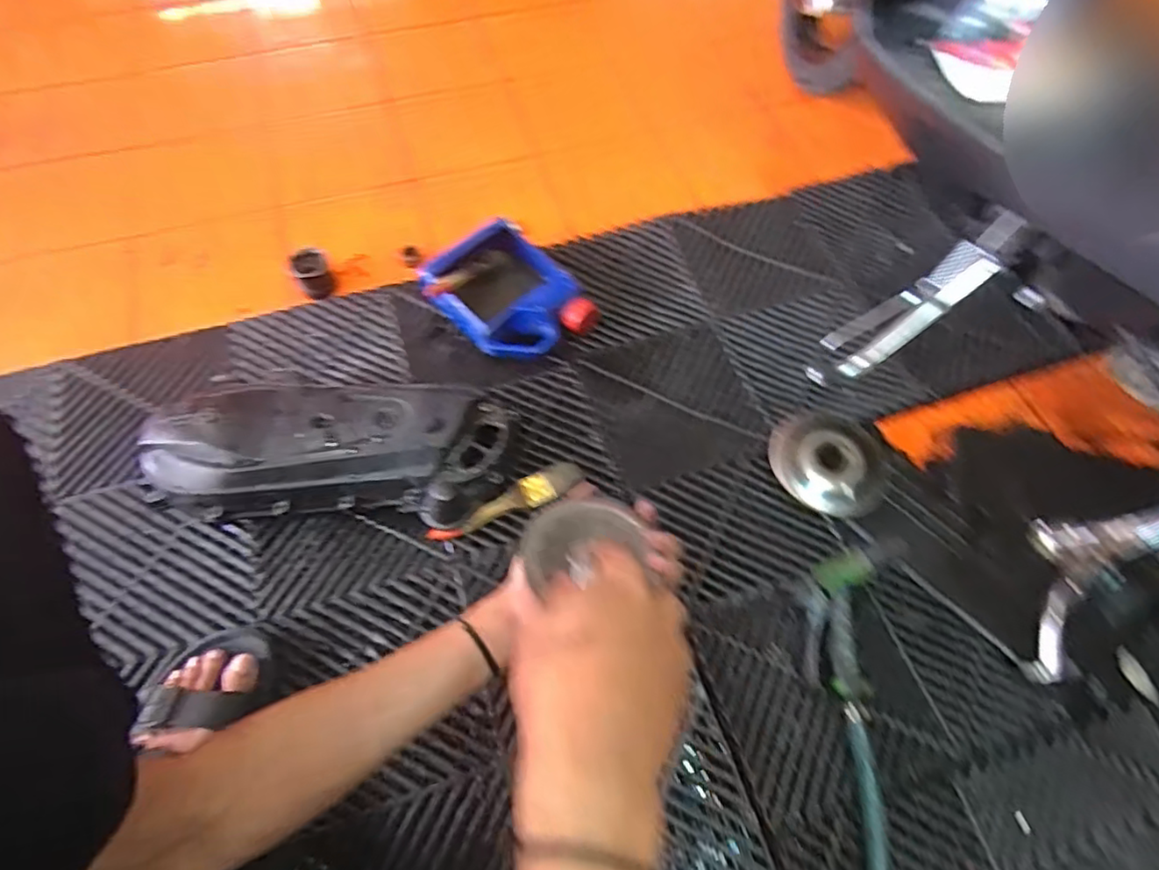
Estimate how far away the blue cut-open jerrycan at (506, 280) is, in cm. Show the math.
Edges: (447, 247), (553, 348)
Real size parallel to the image plane ≈ 19.0 cm
Size in pixels = sqrt((553 - 447)^2 + (348 - 247)^2) = 146 px
Focal length ≈ 620 px
Depth = focal length * real size / size in pixels = 620 * 19.0 / 146 = 80.7 cm
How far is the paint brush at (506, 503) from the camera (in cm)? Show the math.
Edges: (430, 540), (578, 466)
Real size parallel to the image plane ≈ 18.7 cm
Size in pixels = sqrt((578 - 430)^2 + (540 - 466)^2) = 165 px
Depth = focal length * real size / size in pixels = 620 * 18.7 / 165 = 70.3 cm
